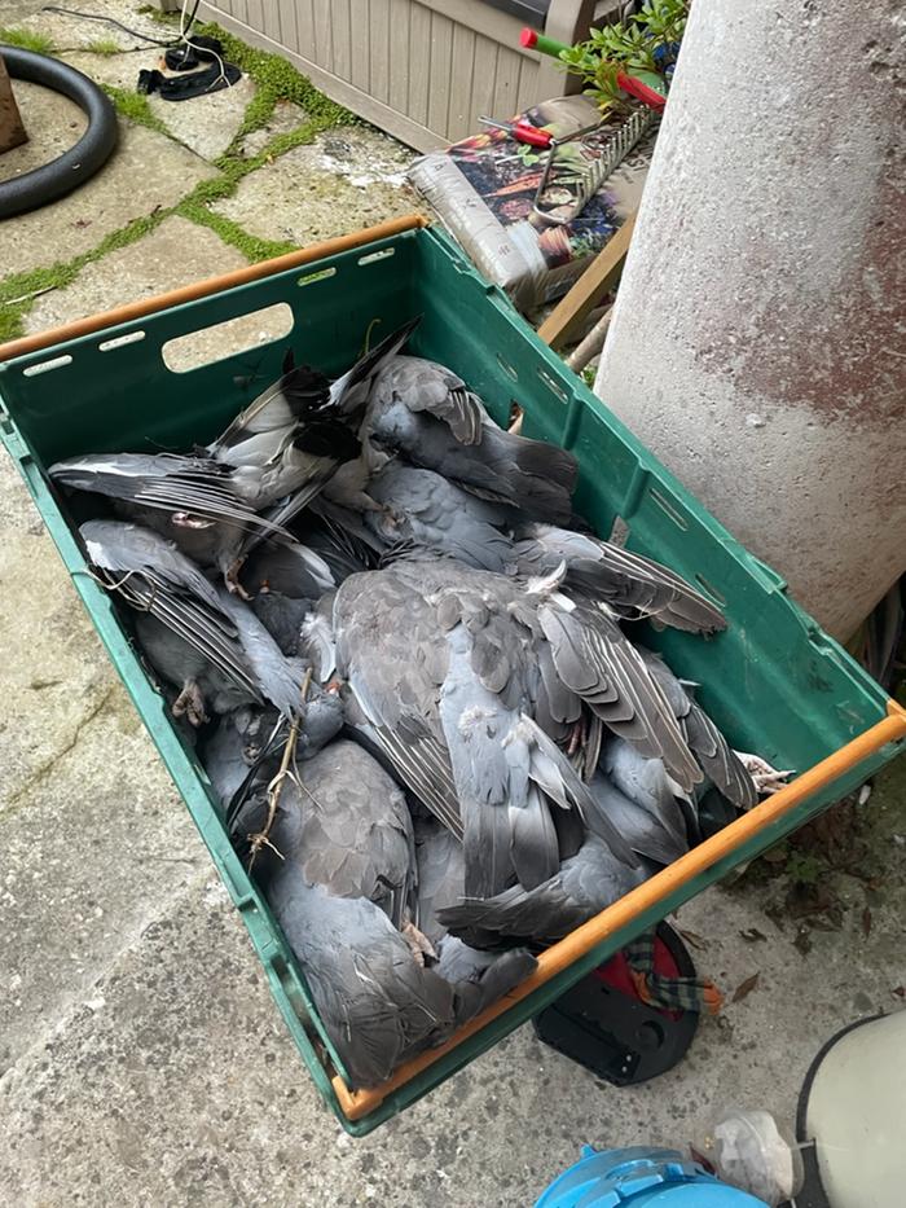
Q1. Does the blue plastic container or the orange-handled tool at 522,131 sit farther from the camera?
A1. The orange-handled tool.

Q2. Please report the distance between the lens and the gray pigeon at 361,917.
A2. Around 860 mm.

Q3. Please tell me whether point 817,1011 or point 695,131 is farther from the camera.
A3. Point 817,1011.

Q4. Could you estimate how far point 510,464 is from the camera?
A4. Around 1022 mm.

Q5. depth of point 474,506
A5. Around 1067 mm.

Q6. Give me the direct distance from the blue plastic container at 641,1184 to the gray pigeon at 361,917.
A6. Around 281 mm.

